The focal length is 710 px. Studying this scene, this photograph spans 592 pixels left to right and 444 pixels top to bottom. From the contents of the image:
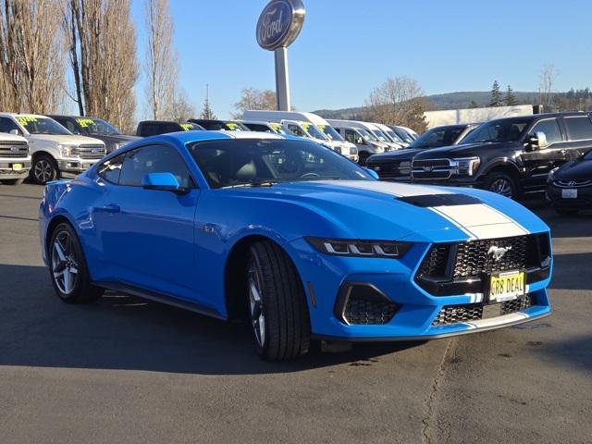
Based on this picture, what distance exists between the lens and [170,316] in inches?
226

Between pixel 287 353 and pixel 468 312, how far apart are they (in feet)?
3.59

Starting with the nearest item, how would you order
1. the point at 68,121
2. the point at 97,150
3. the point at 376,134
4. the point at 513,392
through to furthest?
the point at 513,392 < the point at 97,150 < the point at 68,121 < the point at 376,134

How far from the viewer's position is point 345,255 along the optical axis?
3920mm

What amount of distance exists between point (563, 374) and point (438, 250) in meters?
1.06

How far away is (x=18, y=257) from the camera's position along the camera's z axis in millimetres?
8719

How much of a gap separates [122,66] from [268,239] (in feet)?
123

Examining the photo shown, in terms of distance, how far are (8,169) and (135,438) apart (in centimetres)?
1604

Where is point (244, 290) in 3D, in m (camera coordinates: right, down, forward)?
(-0.34, 0.45, 4.67)

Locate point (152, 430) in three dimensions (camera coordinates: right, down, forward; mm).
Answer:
(-707, 1026, 3494)

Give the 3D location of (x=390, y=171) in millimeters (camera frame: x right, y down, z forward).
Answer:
(2170, -1154, 16266)

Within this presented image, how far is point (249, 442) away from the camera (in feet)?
10.9

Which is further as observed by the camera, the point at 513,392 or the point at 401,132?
the point at 401,132

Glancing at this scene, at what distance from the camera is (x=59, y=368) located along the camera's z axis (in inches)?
177

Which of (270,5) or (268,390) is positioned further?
(270,5)

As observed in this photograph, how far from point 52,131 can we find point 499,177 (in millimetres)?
12870

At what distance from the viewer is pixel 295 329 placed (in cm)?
416

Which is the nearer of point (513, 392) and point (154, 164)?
point (513, 392)

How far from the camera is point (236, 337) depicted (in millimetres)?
5102

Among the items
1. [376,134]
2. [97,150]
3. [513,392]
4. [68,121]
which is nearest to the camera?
[513,392]

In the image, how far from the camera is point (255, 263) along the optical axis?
4316mm

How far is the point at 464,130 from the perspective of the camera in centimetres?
1712

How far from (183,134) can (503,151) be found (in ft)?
27.7
